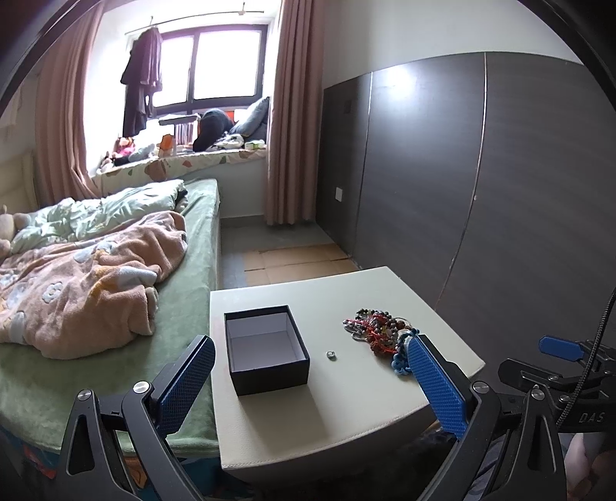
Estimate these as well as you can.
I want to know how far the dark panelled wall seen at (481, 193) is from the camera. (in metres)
Around 0.590 metres.
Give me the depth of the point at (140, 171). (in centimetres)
Around 138.4 centimetres.
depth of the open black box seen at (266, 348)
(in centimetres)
Around 36.1 centimetres.
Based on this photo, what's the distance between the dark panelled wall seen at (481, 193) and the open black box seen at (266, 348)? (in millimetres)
Around 759 millimetres.
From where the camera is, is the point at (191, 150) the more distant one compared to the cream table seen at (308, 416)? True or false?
True.
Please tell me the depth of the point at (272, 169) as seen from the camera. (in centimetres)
Around 162.0 centimetres.
